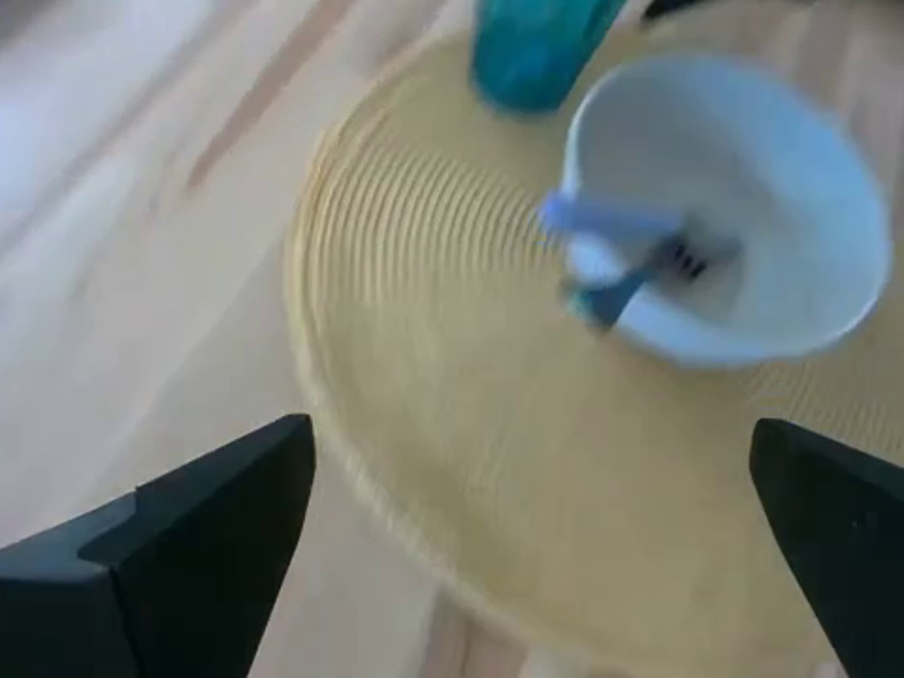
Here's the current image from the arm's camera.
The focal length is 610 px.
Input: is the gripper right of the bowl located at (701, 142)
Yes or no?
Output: No.
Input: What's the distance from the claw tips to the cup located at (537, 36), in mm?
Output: Looks like 266 millimeters.
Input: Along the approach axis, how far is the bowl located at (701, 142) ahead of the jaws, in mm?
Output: Approximately 243 millimeters.
